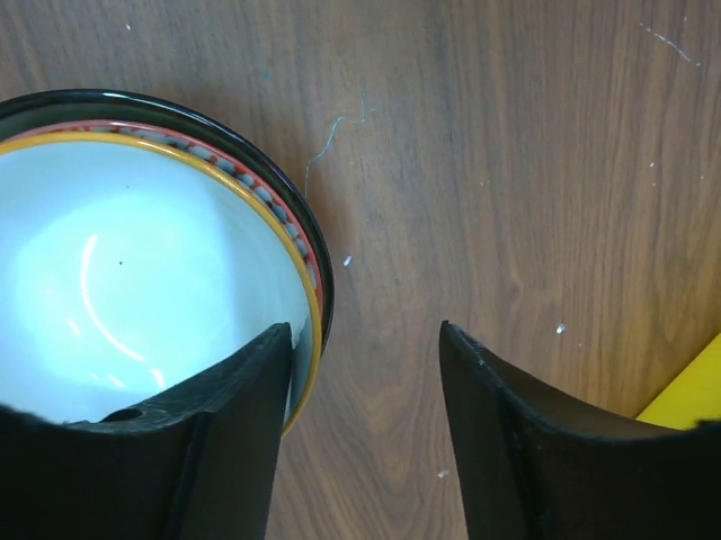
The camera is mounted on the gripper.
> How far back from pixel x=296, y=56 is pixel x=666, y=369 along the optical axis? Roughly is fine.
Estimated 5 inches.
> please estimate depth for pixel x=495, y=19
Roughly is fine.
It's about 8 inches away.
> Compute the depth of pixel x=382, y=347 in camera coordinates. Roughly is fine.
The camera is 10 inches from pixel x=382, y=347.
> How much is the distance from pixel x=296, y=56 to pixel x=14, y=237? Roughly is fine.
Estimated: 5 inches.
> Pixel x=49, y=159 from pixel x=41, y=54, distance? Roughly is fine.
Approximately 3 inches.
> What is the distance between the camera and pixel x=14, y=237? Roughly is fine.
Looks like 5 inches.
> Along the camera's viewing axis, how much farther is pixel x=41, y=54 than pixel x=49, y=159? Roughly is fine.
It's 2 inches deeper.
